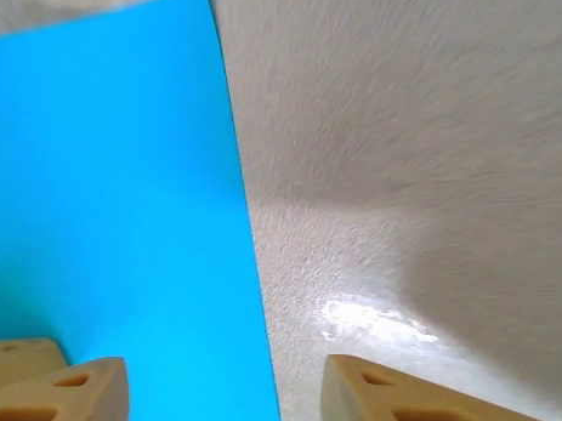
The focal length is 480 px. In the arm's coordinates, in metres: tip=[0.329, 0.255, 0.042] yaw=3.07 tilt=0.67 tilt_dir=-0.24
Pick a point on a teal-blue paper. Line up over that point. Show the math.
Teal-blue paper: at (78, 138)
Spot straight below the gripper: (309, 306)
Offset right in the image ≈ -0.073 m
Offset up in the image ≈ 0.034 m
Image right, in the arm's axes = (cos(yaw), sin(yaw)) = (cos(3.07), sin(3.07)) = (-0.997, 0.072)
Image up, in the arm's axes = (-sin(yaw), cos(yaw)) = (-0.072, -0.997)
Move = offset right × image right + offset up × image up = -0.073 × (-0.997, 0.072) + 0.034 × (-0.072, -0.997) = (0.070, -0.039) m
New position = tip + move = (0.329, 0.255) + (0.070, -0.039) = (0.399, 0.216) m
Distance to move = √(0.070² + (-0.039)²) = 0.080 m
Lined up before the move (within 0.02 m)? 0.080 ≥ 0.02, so no
